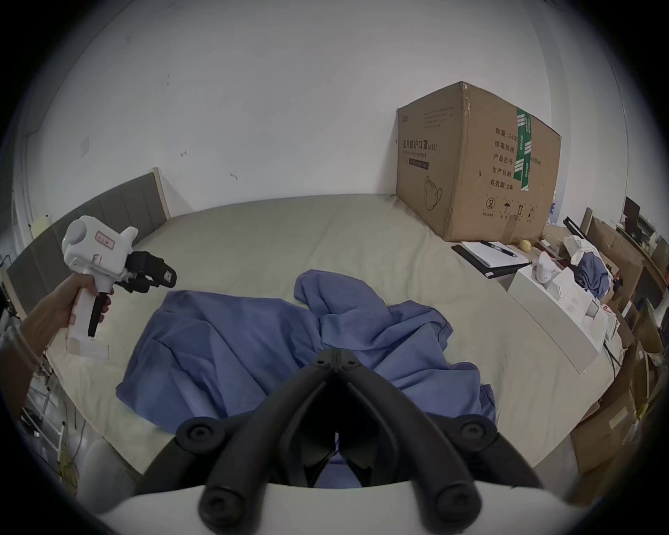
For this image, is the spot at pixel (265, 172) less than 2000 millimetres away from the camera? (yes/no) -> yes
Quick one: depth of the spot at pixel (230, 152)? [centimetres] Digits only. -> 88.6
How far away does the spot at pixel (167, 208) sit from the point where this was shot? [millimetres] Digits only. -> 1011
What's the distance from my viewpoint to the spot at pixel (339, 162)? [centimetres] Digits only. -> 96.3
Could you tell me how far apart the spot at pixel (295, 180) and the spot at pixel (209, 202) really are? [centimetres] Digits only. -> 57.1
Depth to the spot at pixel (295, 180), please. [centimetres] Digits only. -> 100.8
